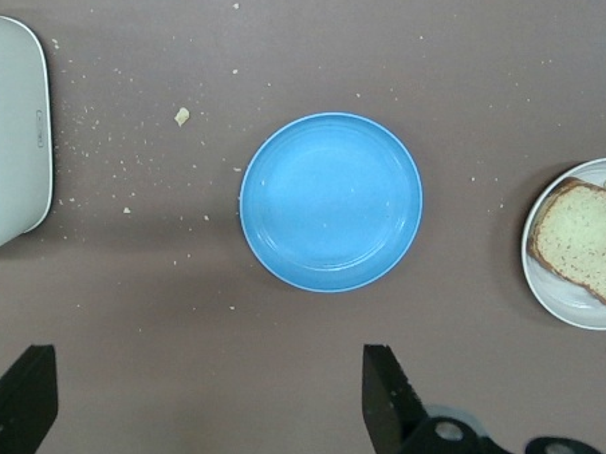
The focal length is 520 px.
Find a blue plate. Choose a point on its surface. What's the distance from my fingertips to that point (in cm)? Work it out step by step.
Where the fingertips would meet: at (211, 356), depth: about 16.4 cm
Blue plate: at (330, 193), depth: about 57.9 cm
Forward = object depth - fingertip depth = 57.9 - 16.4 = 41.5 cm
Right of the fingertips: about 10.6 cm
Down from the fingertips: about -2.5 cm
Straight-line distance = sqrt(forward^2 + right^2 + down^2) = sqrt(41.5^2 + 10.6^2 + (-2.5)^2) = 42.9 cm
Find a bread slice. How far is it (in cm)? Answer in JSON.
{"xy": [593, 237], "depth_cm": 57.7}
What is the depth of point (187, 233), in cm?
58.6
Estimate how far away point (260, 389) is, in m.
0.611
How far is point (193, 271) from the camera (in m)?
0.592
